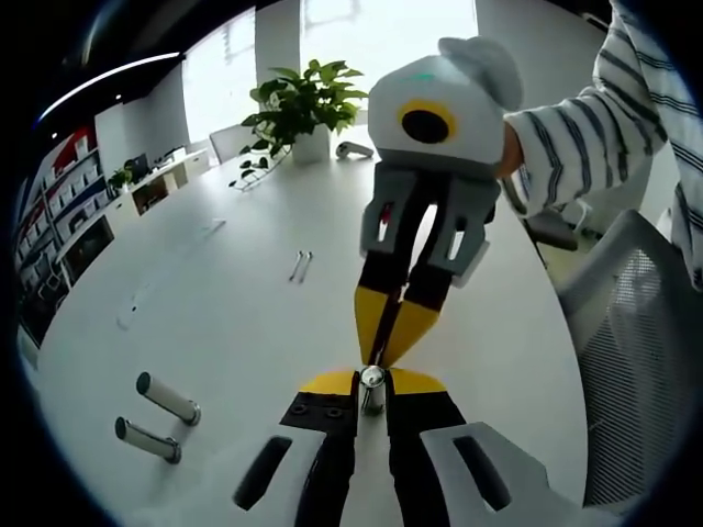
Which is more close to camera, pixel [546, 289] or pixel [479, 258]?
pixel [479, 258]
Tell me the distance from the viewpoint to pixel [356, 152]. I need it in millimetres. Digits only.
696
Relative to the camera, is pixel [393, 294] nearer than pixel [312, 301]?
yes
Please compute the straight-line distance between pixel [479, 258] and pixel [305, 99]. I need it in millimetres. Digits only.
700
